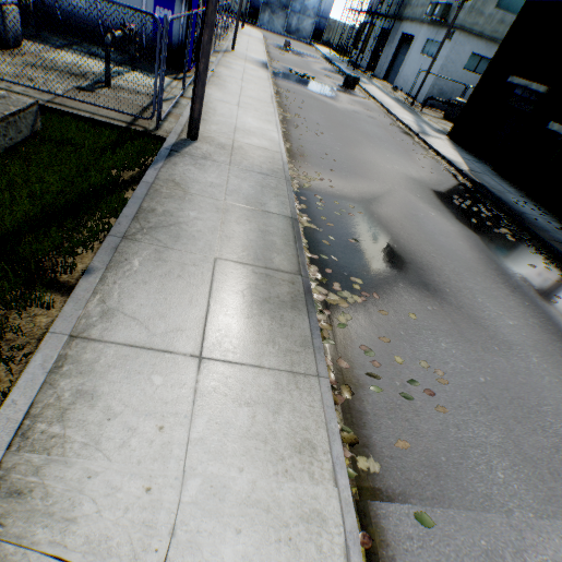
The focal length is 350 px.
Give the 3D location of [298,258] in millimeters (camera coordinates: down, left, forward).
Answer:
(-366, -270, 5793)

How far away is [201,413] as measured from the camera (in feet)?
10.3

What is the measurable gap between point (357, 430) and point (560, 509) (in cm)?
229

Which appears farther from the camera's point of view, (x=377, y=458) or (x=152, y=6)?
(x=152, y=6)

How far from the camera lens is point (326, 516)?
2812 mm

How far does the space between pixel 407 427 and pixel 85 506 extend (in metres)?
3.32

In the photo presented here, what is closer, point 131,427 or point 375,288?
point 131,427

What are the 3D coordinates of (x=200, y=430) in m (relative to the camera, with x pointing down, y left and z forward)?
(1.34, 0.73, 3.02)

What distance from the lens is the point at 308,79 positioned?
79.2 ft

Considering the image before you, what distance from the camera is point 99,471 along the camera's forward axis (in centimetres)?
251

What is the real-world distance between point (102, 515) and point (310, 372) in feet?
7.78

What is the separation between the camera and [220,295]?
14.8 ft

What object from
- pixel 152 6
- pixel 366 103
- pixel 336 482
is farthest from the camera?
pixel 366 103

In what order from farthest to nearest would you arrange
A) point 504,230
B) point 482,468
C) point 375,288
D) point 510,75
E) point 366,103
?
point 366,103 > point 510,75 > point 504,230 > point 375,288 > point 482,468

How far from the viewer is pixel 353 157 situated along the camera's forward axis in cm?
1226

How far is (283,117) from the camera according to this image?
45.6 feet

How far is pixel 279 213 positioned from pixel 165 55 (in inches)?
174

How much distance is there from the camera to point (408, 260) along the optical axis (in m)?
7.42

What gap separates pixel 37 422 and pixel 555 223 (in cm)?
1504

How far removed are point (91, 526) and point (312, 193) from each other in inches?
306

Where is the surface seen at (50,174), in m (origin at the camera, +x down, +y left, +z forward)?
(-1.74, 3.75, 5.49)

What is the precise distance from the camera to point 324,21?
5329 cm

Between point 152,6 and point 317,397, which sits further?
point 152,6
